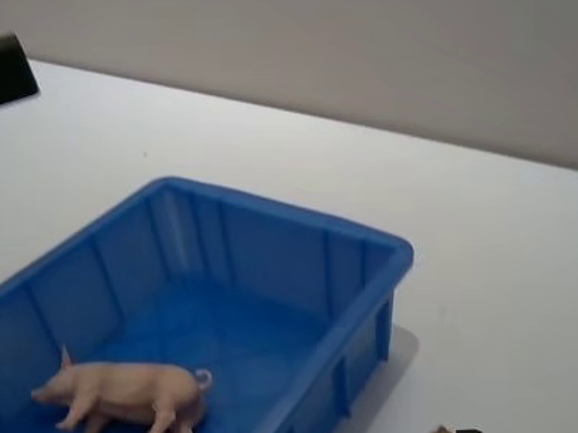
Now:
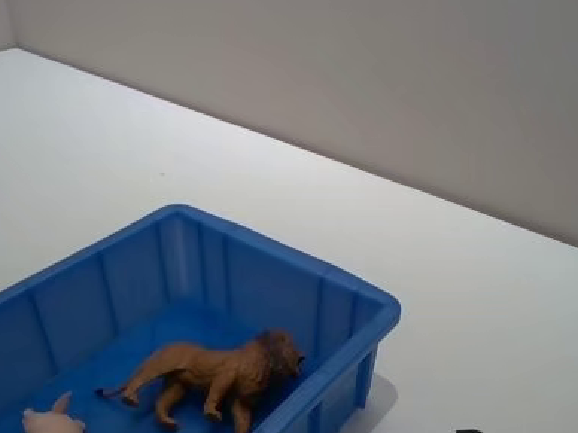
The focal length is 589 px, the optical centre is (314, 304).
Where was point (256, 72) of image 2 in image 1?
[227, 34]
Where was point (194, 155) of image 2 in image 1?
[175, 130]
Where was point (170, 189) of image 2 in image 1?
[156, 168]
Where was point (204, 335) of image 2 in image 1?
[212, 308]
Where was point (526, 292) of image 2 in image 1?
[536, 223]
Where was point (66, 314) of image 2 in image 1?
[67, 304]
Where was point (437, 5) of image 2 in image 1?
out of view
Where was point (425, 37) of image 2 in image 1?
out of view
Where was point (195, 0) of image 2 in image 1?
out of view
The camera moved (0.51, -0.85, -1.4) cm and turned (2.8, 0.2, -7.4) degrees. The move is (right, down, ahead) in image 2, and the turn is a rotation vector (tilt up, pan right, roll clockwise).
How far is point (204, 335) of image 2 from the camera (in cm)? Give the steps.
Same point in image 1: (212, 308)
Lens distortion: small
With the camera's turn undone = (212, 308) rotated by (-2.8, -0.2, 7.4) degrees = (208, 323)
Shift in y = 323 − 335 = -12 px
Pixels from centre = 323 − 304 = 19 px
Depth = (focal length × move down − pixels from centre × move ahead) ÷ shift = (589 × (-0.85) − 19 × (-1.4)) ÷ (-12) = (-500.65 − (-26.6)) ÷ (-12) = -474.05 ÷ (-12) = 39.5 cm
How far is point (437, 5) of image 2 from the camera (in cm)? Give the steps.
Same point in image 1: out of view, so can't triangulate
Depth by eye ≈ 49.2 cm
